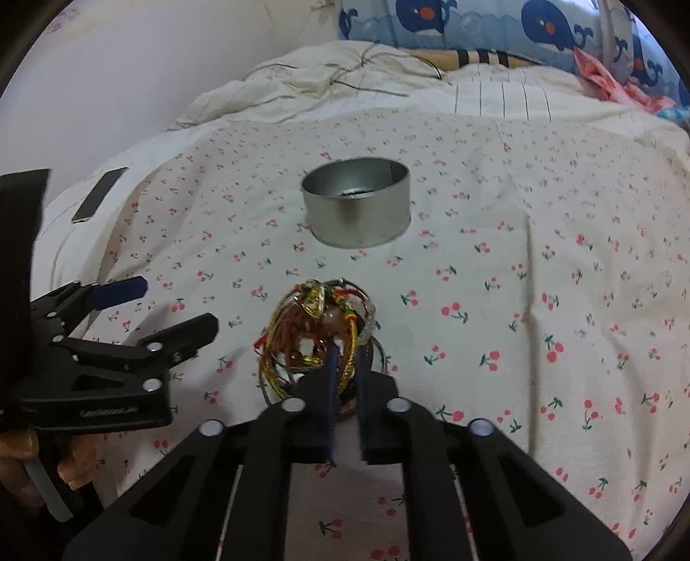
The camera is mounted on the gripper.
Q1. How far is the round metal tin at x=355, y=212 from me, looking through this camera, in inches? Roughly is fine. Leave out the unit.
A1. 8

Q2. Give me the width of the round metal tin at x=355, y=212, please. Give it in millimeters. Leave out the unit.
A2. 91

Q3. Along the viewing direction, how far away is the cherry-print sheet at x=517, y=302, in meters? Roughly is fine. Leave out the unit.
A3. 0.15

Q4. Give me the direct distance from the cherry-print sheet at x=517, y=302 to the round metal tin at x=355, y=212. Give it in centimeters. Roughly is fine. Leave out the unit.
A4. 14

